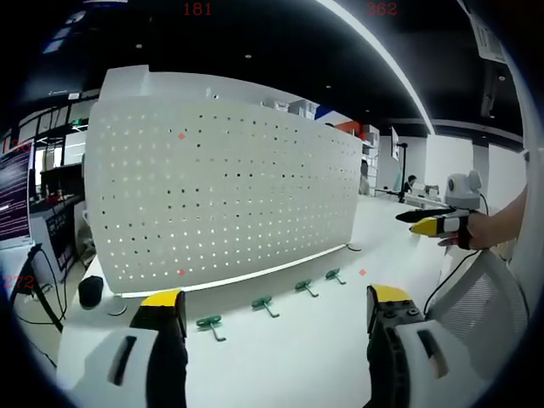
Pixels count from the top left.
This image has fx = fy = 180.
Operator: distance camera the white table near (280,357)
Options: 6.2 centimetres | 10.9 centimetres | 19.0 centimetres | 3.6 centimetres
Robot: 19.0 centimetres
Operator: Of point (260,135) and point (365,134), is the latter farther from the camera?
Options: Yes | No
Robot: Yes
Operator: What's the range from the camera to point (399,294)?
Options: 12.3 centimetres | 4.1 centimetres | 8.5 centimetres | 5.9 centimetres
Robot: 8.5 centimetres
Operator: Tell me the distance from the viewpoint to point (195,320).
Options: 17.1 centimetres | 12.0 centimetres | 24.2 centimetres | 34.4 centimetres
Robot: 24.2 centimetres
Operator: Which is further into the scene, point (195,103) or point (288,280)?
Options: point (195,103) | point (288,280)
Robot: point (288,280)
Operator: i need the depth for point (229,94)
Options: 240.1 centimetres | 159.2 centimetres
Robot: 240.1 centimetres
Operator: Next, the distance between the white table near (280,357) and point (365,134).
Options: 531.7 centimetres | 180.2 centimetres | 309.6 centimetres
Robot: 531.7 centimetres
